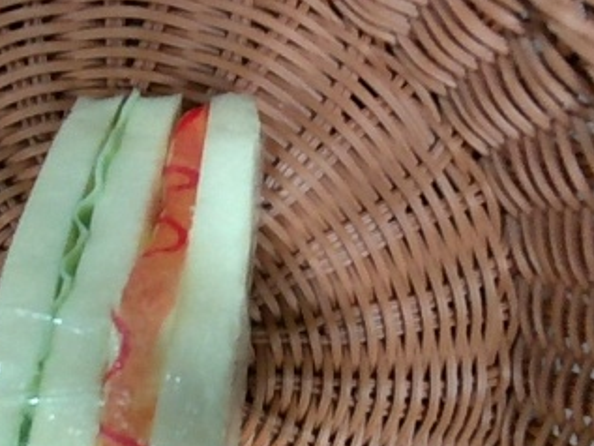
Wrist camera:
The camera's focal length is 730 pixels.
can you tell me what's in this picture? a sandwich with green and orange-red fillings, seemingly in clear plastic wrap, sits on the left side of a brown wicker basket.
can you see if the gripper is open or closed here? no, the gripper isn't in view, so there's no way to tell.
How far does the spot at [83, 252] lie from the point of view of this shot? (in centimetres) Just the number. 14.3
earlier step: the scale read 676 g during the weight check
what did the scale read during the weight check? it read 676 g.
distance from camera to the spot at [130, 413]? (in centimetres) Just the number. 13.2
Quick one: depth of the sandwich at [111, 405]? (in centimetres) Just the number. 13.1
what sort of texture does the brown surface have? woven, wicker-like strands
